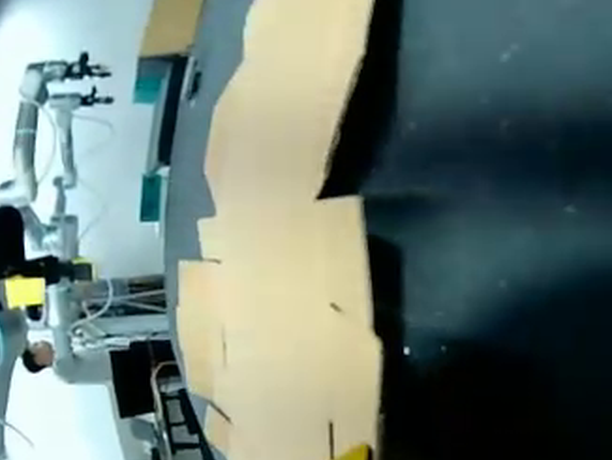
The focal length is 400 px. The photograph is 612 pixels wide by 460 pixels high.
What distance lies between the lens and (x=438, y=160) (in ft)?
0.360

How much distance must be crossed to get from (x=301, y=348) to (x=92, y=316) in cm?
182.0

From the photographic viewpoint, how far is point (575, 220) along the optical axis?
70 mm

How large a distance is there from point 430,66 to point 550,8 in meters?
0.045

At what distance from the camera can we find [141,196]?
107.43 inches

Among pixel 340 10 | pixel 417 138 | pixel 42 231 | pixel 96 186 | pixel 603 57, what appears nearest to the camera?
pixel 603 57

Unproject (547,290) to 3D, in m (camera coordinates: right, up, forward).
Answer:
(0.053, -0.012, 0.074)

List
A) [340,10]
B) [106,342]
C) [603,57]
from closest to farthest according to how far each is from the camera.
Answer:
[603,57] < [340,10] < [106,342]

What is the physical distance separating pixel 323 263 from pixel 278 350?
54 millimetres

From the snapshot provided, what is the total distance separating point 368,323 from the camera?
0.124 m

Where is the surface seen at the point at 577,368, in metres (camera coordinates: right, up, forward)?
(0.057, -0.028, 0.065)

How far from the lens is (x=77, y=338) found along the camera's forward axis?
5.282 feet

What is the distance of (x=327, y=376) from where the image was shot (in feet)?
0.452

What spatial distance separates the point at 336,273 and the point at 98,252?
125.89 inches

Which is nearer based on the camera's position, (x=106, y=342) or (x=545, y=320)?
(x=545, y=320)

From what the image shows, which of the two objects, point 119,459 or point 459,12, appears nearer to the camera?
point 459,12

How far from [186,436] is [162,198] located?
1879 mm

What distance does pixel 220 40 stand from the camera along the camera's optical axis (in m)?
0.456

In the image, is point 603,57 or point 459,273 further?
point 459,273

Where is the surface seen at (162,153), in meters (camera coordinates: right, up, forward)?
(-0.504, 0.279, 1.296)

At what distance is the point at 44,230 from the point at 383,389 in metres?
1.667

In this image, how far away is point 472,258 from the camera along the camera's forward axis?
96 millimetres

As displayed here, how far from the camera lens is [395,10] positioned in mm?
134
